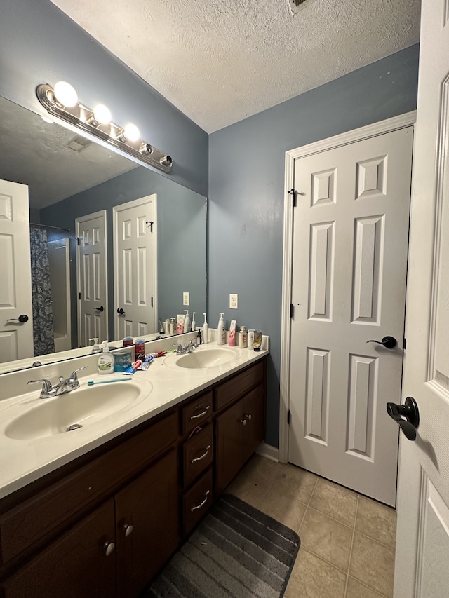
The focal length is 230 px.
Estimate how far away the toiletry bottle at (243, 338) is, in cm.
175.8
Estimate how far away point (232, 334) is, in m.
1.799
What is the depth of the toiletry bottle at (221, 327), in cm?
184.2
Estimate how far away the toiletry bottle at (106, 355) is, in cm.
124.2
